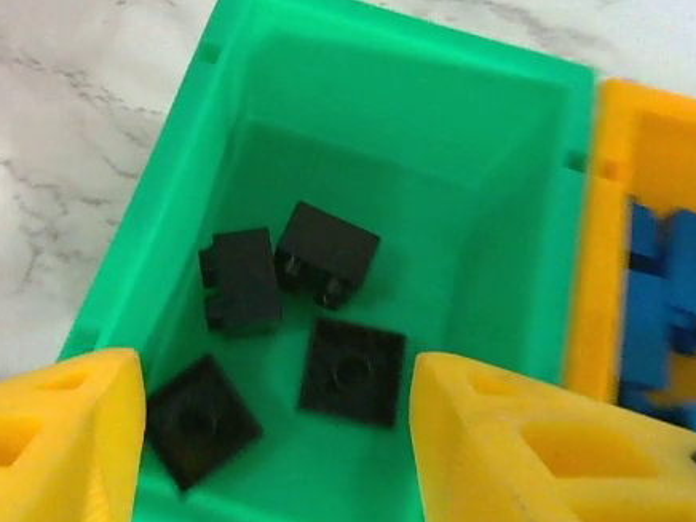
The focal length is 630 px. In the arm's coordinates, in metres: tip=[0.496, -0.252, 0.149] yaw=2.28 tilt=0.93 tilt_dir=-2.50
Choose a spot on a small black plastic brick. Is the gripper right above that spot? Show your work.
Small black plastic brick: pixel (201, 423)
Spot straight below the gripper: (245, 424)
Error right in the image ≈ -0.014 m
Error up in the image ≈ -0.001 m
Image right, in the arm's axes = (cos(yaw), sin(yaw)) = (cos(2.28), sin(2.28)) = (-0.651, 0.759)
Image up, in the arm's axes = (-sin(yaw), cos(yaw)) = (-0.759, -0.651)
Move = error right × image right + error up × image up = -0.014 × (-0.651, 0.759) + (-0.001) × (-0.759, -0.651) = (0.010, -0.010) m
New position = tip + move = (0.496, -0.252) + (0.010, -0.010) = (0.506, -0.262) m
Length of the move = √(0.010² + (-0.010)²) = 0.014 m
Lined up (within 0.02 m)? 0.014 < 0.02, so yes
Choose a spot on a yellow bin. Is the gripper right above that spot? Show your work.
Yellow bin: pixel (669, 150)
Spot straight below the gripper: (245, 424)
Error right in the image ≈ 0.131 m
Error up in the image ≈ 0.081 m
Image right, in the arm's axes = (cos(yaw), sin(yaw)) = (cos(2.28), sin(2.28)) = (-0.651, 0.759)
Image up, in the arm's axes = (-sin(yaw), cos(yaw)) = (-0.759, -0.651)
Move = error right × image right + error up × image up = 0.131 × (-0.651, 0.759) + 0.081 × (-0.759, -0.651) = (-0.147, 0.047) m
New position = tip + move = (0.496, -0.252) + (-0.147, 0.047) = (0.349, -0.205) m
Length of the move = √((-0.147)² + 0.047²) = 0.154 m
Lined up (within 0.02 m)? 0.154 ≥ 0.02, so no
